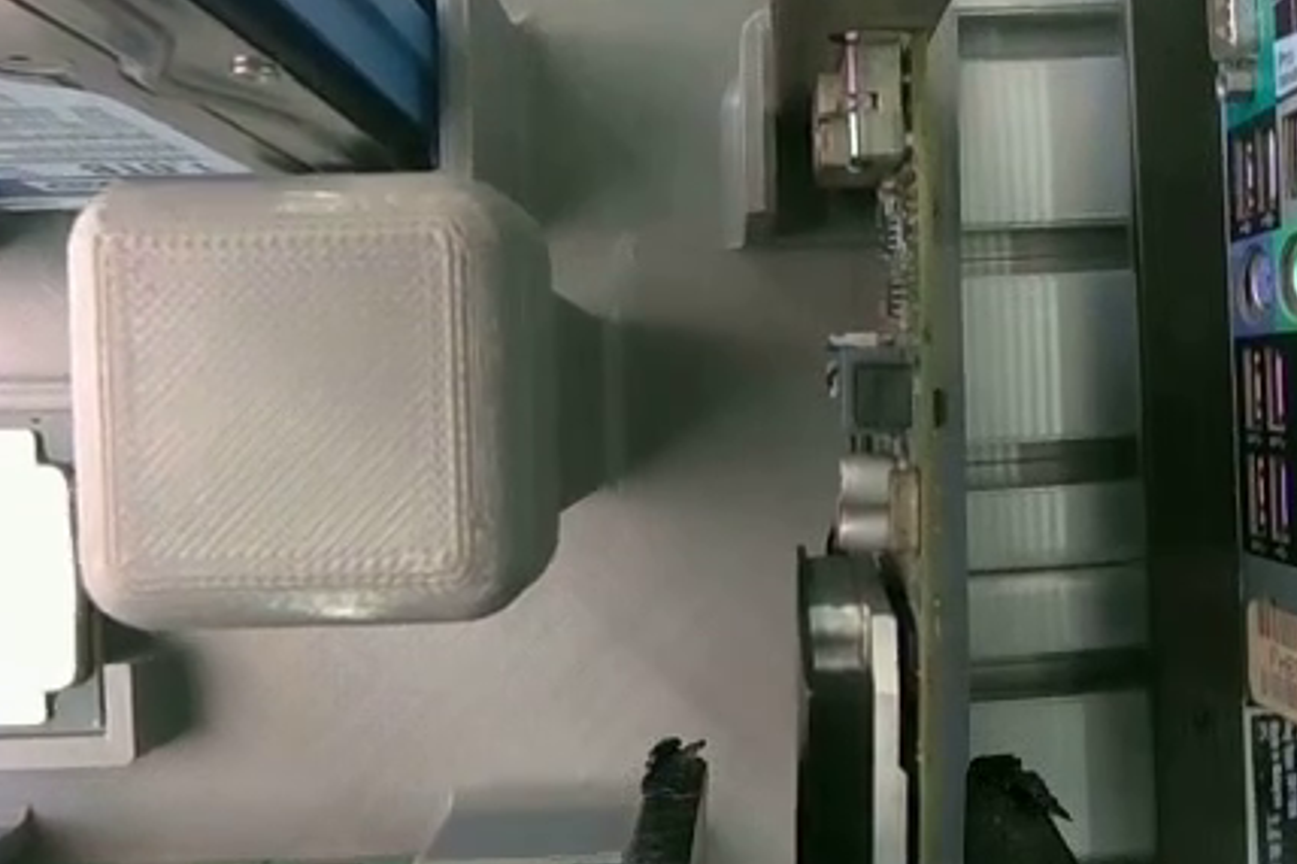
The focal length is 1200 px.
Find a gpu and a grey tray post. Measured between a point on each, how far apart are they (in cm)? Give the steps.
Gpu: at (853, 695), depth ≈ 14.2 cm
Grey tray post: at (310, 404), depth ≈ 7.3 cm
Difference in the image plane ≈ 5.0 cm
Depth difference = 14.2 - 7.3 = 6.9 cm
Total distance = sqrt(difference in the image plane^2 + depth difference^2) = sqrt(5.0^2 + 6.9^2) = 8.5 cm
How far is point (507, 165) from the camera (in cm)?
19.2
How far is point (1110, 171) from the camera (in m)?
0.22
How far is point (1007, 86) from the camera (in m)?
0.22
